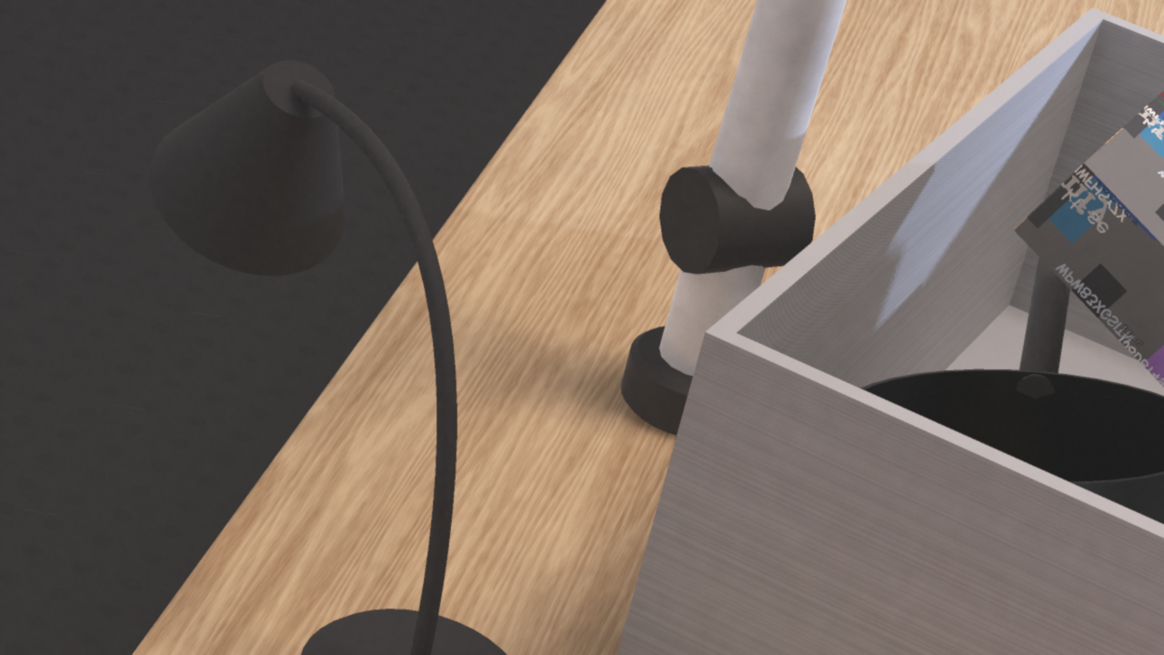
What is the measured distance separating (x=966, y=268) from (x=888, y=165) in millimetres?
337

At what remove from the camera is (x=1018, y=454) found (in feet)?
5.652

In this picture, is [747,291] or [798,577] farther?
[747,291]

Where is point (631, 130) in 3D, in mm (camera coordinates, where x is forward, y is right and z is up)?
(2216, 36, 142)

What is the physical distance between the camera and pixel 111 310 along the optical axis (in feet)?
11.281

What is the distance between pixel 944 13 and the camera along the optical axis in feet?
8.330

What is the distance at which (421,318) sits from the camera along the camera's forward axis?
1916 millimetres

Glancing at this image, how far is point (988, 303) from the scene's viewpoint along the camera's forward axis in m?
2.038

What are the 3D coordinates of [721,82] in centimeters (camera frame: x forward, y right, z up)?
(232.3, 10.5, 18.5)

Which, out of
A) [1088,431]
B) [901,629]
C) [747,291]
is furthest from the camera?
[747,291]

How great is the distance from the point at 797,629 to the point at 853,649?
31 mm

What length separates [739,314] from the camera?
5.056ft

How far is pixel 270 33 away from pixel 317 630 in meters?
2.637

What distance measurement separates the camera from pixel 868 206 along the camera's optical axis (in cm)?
167.9

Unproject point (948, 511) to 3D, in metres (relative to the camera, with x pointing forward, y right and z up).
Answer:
(1.490, 0.177, -0.089)

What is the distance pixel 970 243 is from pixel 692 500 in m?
0.427

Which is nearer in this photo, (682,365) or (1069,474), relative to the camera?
(1069,474)

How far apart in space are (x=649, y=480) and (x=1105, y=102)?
0.436 m

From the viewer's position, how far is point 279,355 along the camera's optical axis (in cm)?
343.4

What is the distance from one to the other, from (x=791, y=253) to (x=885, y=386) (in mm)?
165

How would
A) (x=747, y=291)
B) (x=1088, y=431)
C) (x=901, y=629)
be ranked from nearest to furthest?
(x=901, y=629)
(x=1088, y=431)
(x=747, y=291)

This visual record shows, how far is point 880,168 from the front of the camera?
2252 mm
